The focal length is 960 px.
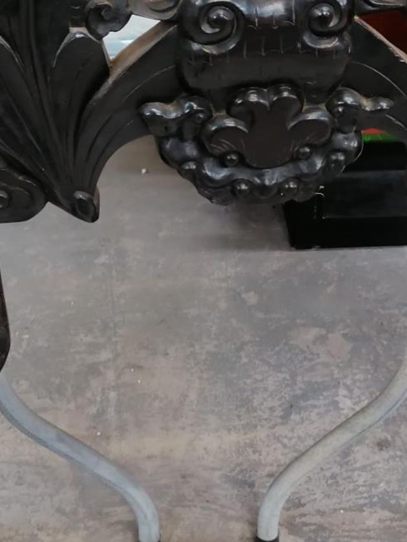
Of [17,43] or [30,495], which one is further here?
[30,495]

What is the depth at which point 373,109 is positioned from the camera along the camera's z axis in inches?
28.4

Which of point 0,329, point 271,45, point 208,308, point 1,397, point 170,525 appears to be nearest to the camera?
point 271,45

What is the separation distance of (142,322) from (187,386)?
0.76 ft

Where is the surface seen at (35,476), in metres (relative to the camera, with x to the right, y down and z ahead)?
(-0.28, 0.34, 1.57)

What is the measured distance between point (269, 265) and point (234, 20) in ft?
4.93

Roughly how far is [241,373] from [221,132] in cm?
115

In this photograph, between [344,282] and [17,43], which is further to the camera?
[344,282]

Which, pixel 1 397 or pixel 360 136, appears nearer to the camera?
pixel 360 136

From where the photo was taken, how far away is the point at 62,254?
2190mm

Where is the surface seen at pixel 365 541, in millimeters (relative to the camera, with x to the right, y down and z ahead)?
(251, 419, 1448)

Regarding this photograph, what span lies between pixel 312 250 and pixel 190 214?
1.08 ft

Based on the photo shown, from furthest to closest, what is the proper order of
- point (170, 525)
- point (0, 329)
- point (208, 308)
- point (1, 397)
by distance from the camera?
point (208, 308), point (170, 525), point (1, 397), point (0, 329)

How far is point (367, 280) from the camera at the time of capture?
2086 millimetres

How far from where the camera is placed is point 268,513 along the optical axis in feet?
4.61

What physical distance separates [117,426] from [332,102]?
108 centimetres

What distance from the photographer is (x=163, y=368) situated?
1828mm

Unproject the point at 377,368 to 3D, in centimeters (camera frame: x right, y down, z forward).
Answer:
(34, 19, 182)

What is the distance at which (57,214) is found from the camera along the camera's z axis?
2.34 m

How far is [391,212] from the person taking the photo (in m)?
2.16

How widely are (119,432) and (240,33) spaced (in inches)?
44.3

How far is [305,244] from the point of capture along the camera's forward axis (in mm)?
2198

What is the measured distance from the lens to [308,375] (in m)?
1.80
